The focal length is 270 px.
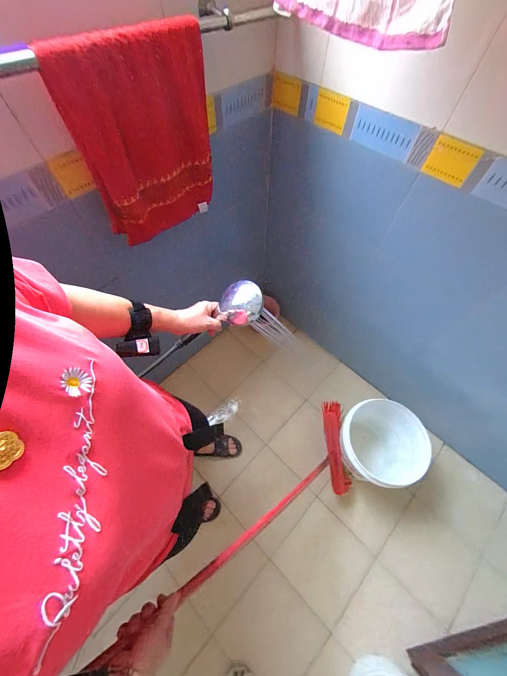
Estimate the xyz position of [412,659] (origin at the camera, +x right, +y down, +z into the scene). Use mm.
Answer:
(530, 1070, 892)

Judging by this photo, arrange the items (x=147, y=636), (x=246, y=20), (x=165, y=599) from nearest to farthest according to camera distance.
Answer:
1. (x=147, y=636)
2. (x=165, y=599)
3. (x=246, y=20)

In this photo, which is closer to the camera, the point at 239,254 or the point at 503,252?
the point at 503,252

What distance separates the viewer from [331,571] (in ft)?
3.377

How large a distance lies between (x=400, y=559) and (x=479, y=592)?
29.2 cm

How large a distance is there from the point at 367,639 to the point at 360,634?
0.025m

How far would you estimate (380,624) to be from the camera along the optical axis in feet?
3.210

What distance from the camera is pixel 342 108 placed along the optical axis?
26.96 inches

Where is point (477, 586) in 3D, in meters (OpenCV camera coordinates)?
(0.876, 0.969, 1.046)

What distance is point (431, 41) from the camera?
327 mm

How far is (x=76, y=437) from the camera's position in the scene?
0.205 meters

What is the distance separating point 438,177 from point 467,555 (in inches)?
53.48

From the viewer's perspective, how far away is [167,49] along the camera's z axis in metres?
0.437

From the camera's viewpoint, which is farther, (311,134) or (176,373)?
(176,373)

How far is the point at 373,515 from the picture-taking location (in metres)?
1.112

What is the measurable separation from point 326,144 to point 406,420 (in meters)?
0.995

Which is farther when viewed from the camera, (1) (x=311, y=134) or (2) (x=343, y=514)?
(2) (x=343, y=514)

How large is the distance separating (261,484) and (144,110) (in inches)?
50.46

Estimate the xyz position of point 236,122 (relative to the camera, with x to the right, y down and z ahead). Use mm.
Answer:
(-46, -572, 712)

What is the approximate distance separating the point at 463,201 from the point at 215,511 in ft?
4.377

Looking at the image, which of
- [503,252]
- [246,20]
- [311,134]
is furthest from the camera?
[311,134]

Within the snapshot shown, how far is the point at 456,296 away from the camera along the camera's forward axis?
2.999 feet

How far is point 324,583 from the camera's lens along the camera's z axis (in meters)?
1.011
